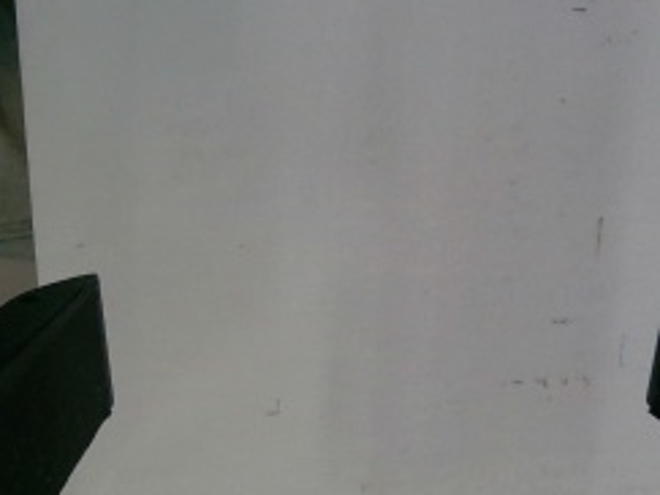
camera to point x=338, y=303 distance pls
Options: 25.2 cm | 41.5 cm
25.2 cm

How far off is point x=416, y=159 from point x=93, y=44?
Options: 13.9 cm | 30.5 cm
13.9 cm

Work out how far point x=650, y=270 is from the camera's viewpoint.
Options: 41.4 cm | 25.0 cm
25.0 cm

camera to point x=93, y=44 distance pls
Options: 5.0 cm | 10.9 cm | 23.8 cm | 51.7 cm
23.8 cm

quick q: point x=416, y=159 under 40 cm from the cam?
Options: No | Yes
Yes

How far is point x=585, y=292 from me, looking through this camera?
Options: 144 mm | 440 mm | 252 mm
252 mm

